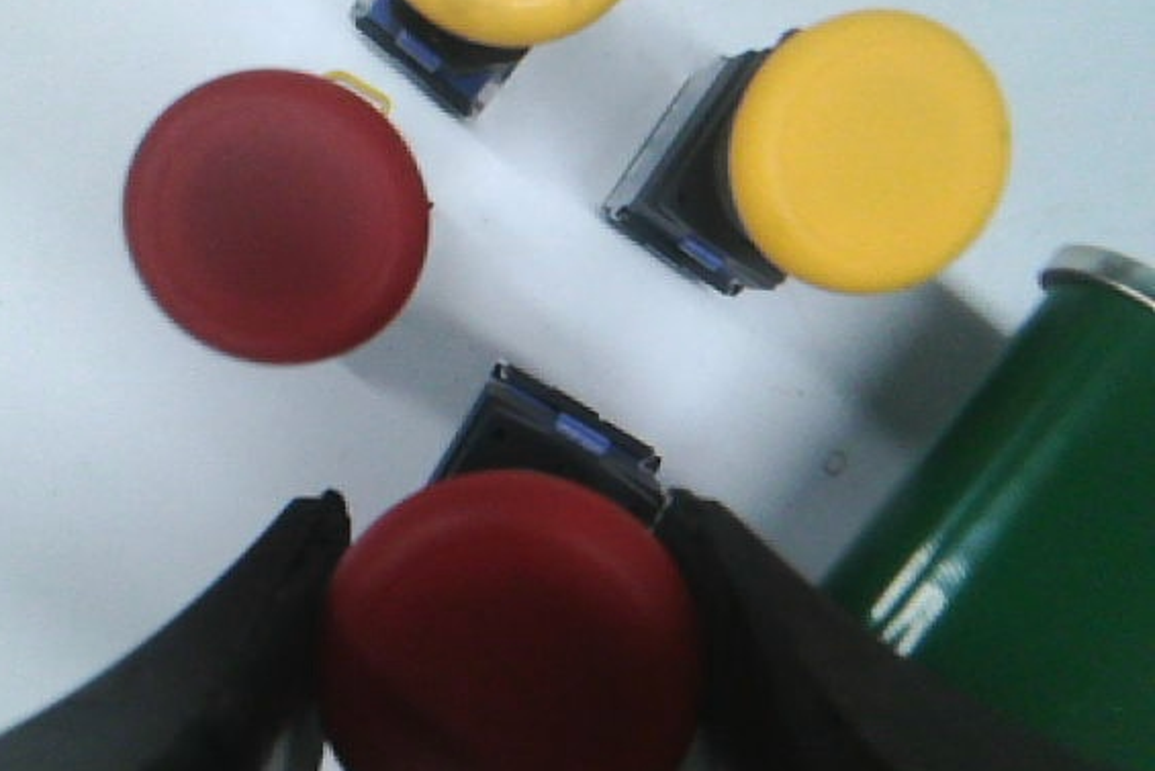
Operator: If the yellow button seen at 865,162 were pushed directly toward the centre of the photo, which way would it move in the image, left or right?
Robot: Left
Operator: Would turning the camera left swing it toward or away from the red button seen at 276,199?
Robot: Toward
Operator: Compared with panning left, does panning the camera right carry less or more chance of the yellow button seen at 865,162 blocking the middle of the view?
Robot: More
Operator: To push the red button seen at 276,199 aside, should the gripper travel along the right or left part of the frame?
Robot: Left
